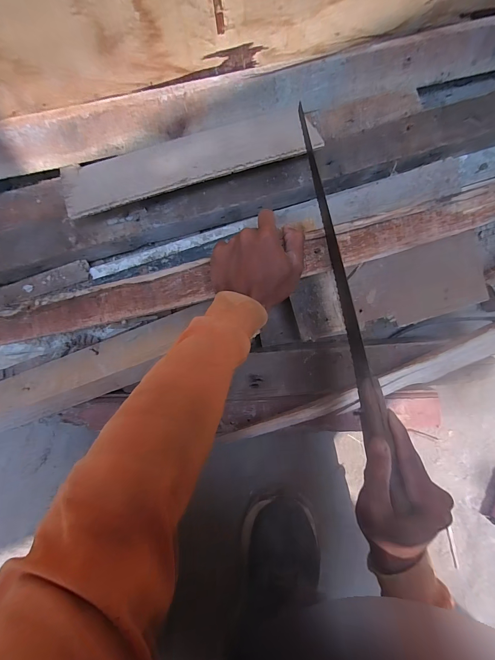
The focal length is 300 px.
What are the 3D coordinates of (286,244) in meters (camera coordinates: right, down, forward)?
(0.045, -0.099, 0.344)

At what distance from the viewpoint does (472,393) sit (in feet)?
1.533

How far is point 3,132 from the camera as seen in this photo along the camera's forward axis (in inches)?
14.88

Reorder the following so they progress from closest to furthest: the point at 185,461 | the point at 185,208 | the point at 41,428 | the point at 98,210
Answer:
the point at 185,461 → the point at 98,210 → the point at 185,208 → the point at 41,428

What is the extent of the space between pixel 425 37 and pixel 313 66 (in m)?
0.156

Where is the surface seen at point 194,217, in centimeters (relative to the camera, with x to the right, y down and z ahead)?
(-7.4, -15.5, 41.2)

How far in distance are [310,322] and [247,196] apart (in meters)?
0.195

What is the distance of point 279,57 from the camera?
16.42 inches

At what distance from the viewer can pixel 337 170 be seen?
41.1cm

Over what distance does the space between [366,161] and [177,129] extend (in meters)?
0.267

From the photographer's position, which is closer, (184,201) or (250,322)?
(250,322)

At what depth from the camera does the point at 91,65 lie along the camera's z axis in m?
0.370

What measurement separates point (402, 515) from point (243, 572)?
0.837 feet

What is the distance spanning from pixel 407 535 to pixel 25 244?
0.554 m

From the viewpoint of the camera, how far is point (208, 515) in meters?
0.420

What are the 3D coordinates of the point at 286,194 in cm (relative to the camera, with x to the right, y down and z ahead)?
(5.5, -18.9, 41.7)

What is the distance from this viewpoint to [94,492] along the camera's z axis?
17.0cm

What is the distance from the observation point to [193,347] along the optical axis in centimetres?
26.3

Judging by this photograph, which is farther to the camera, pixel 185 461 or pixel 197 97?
pixel 197 97

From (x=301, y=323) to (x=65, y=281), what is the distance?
0.347 metres

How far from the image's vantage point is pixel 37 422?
0.461 meters

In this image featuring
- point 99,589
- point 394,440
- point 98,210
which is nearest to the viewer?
point 99,589
